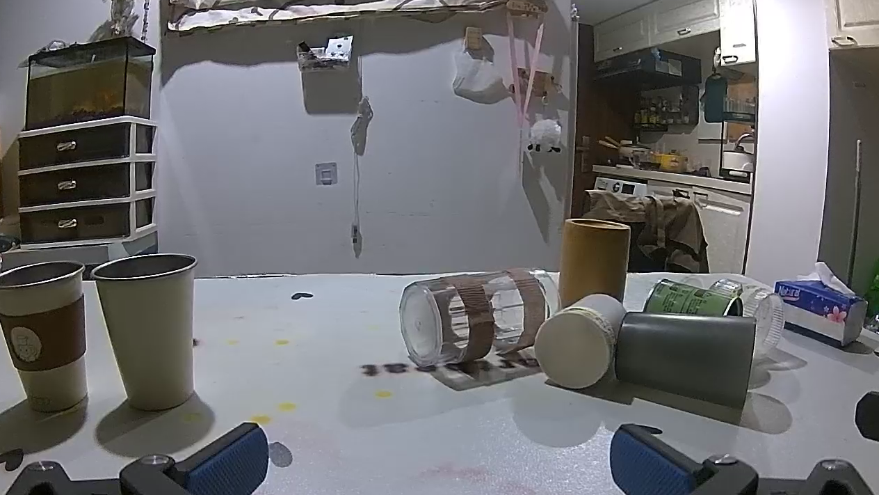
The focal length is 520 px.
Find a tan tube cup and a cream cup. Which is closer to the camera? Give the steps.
Tan tube cup: pixel (593, 261), depth ≈ 49.9 cm
Cream cup: pixel (148, 338), depth ≈ 33.3 cm
Compare the depths: 33.3 < 49.9
Answer: cream cup
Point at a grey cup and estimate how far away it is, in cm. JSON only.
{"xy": [683, 358], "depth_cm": 38.2}
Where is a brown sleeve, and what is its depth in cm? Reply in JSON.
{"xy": [45, 334], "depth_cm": 30.6}
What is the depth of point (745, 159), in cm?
205.1
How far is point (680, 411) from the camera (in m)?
0.38
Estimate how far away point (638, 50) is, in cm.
286.9
